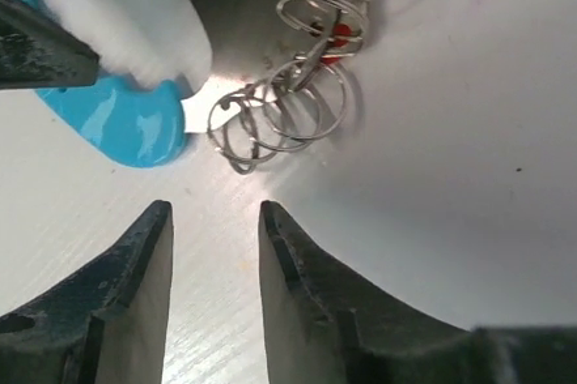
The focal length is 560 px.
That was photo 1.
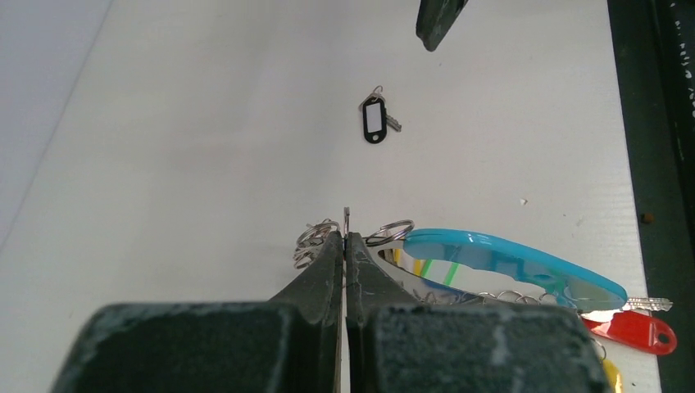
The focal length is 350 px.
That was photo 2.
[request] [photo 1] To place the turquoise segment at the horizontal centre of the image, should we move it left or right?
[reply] Right.
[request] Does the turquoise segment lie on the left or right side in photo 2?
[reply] Right.
